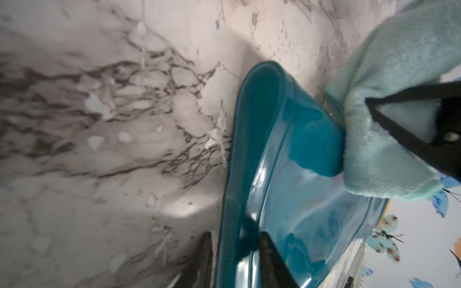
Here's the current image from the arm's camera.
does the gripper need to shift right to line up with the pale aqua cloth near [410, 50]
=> yes
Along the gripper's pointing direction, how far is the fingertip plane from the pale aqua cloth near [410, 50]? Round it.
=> 3in
